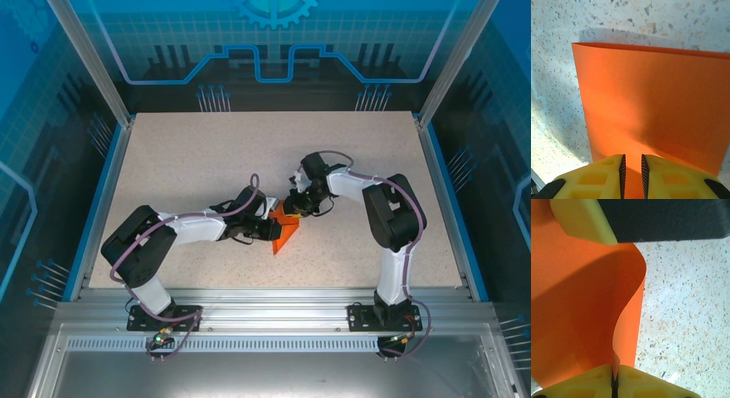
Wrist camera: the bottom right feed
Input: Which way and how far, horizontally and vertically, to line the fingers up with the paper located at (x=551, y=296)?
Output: 35mm left, then 25mm up
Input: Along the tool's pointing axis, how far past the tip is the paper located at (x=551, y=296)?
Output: ~31mm
